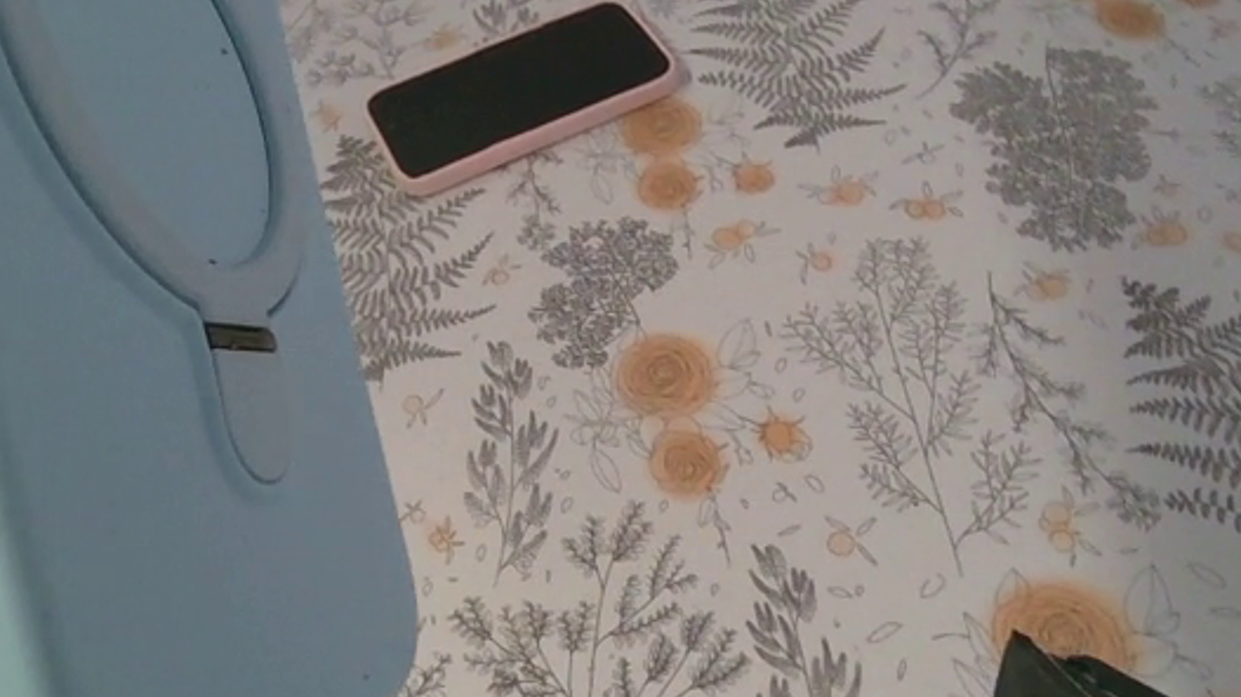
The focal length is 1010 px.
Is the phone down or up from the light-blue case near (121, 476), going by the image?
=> Up.
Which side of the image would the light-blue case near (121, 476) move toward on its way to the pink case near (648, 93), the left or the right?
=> Right.
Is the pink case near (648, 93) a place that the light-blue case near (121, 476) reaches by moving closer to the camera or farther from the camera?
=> Farther.
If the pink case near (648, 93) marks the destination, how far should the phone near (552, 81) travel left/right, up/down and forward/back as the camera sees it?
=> 0.048m right, 0.008m down and 0.009m back.
